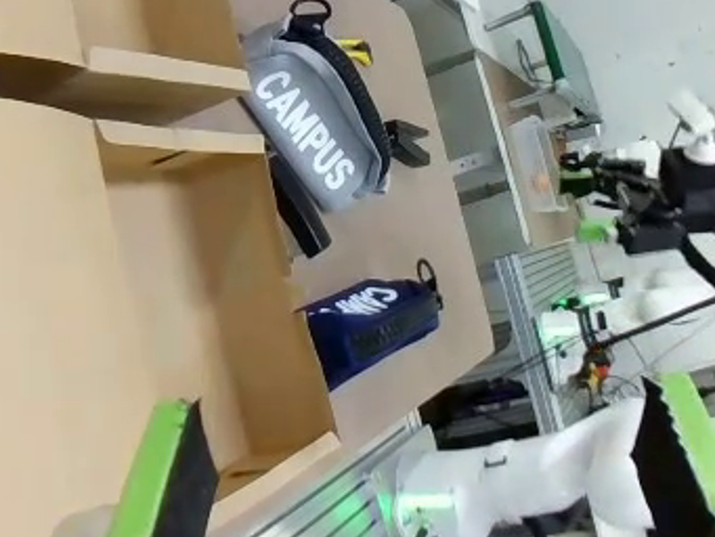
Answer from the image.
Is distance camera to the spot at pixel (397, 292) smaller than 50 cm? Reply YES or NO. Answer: NO.
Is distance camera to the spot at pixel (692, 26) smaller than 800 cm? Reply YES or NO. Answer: YES.
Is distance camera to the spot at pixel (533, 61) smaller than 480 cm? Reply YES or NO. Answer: YES.
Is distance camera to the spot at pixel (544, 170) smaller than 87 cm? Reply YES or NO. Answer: NO.
